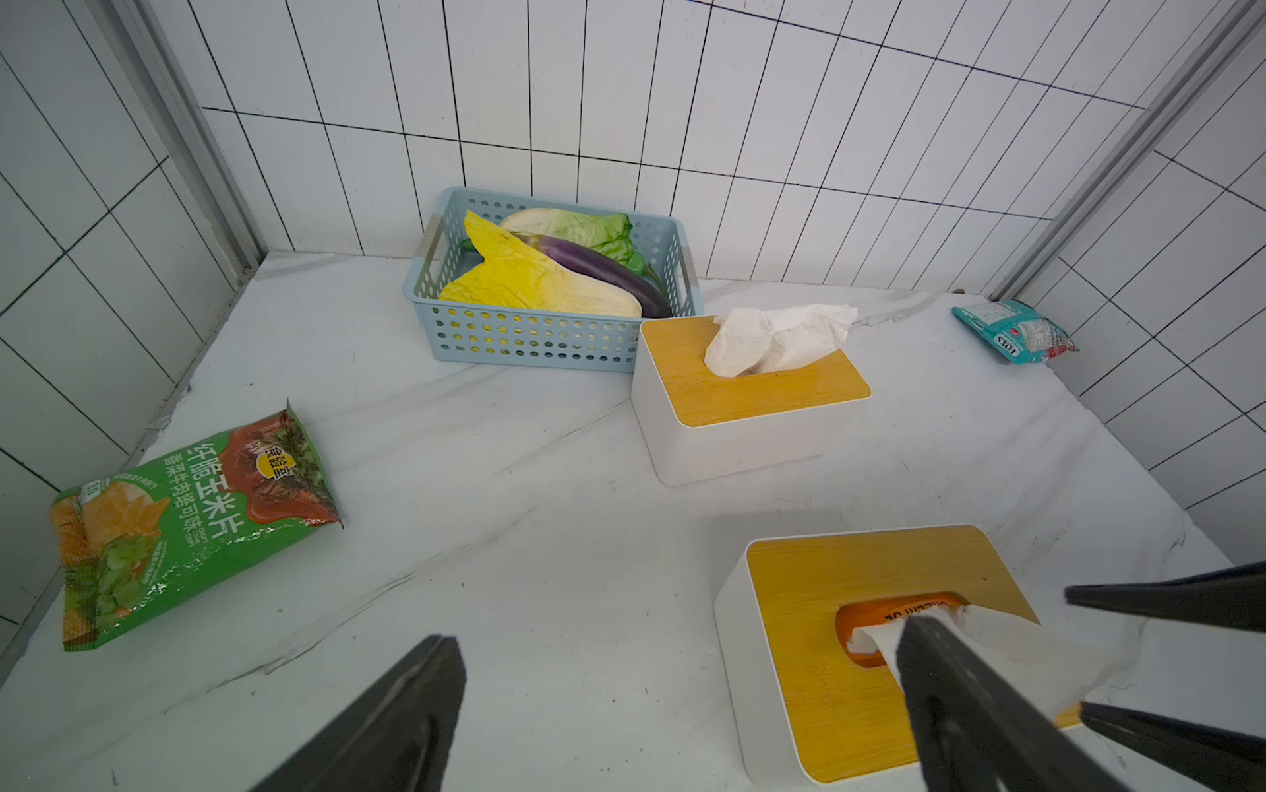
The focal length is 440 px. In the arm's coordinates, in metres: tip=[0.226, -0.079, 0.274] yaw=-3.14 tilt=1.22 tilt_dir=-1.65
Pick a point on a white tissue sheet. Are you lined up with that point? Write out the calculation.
White tissue sheet: at (762, 342)
Going straight down, the gripper lands at: (566, 769)
Error right in the picture ≈ 0.122 m
Error up in the picture ≈ 0.264 m
Picture right, in the arm's axes = (cos(yaw), sin(yaw)) = (cos(-3.14), sin(-3.14)) = (-1.000, -0.002)
Picture up, in the arm's axes = (-sin(yaw), cos(yaw)) = (0.002, -1.000)
Move = error right × picture right + error up × picture up = 0.122 × (-1.000, -0.002) + 0.264 × (0.002, -1.000) = (-0.121, -0.264) m
New position = tip + move = (0.226, -0.079) + (-0.121, -0.264) = (0.105, -0.343) m
Length of the move = √((-0.121)² + (-0.264)²) = 0.290 m
Lined up (within 0.02 m)? 0.290 ≥ 0.02, so no
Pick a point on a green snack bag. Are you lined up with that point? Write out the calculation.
Green snack bag: at (160, 529)
Going straight down, the gripper lands at: (566, 769)
Error right in the picture ≈ -0.284 m
Error up in the picture ≈ 0.110 m
Picture right, in the arm's axes = (cos(yaw), sin(yaw)) = (cos(-3.14), sin(-3.14)) = (-1.000, -0.002)
Picture up, in the arm's axes = (-sin(yaw), cos(yaw)) = (0.002, -1.000)
Move = error right × picture right + error up × picture up = -0.284 × (-1.000, -0.002) + 0.110 × (0.002, -1.000) = (0.284, -0.109) m
New position = tip + move = (0.226, -0.079) + (0.284, -0.109) = (0.510, -0.188) m
Length of the move = √(0.284² + (-0.109)²) = 0.304 m
Lined up (within 0.02 m)? 0.304 ≥ 0.02, so no
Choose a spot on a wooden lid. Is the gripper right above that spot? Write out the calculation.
Wooden lid: at (709, 400)
Going straight down, the gripper lands at: (566, 769)
Error right in the picture ≈ 0.085 m
Error up in the picture ≈ 0.231 m
Picture right, in the arm's axes = (cos(yaw), sin(yaw)) = (cos(-3.14), sin(-3.14)) = (-1.000, -0.002)
Picture up, in the arm's axes = (-sin(yaw), cos(yaw)) = (0.002, -1.000)
Move = error right × picture right + error up × picture up = 0.085 × (-1.000, -0.002) + 0.231 × (0.002, -1.000) = (-0.085, -0.231) m
New position = tip + move = (0.226, -0.079) + (-0.085, -0.231) = (0.141, -0.310) m
Length of the move = √((-0.085)² + (-0.231)²) = 0.246 m
Lined up (within 0.02 m)? 0.246 ≥ 0.02, so no
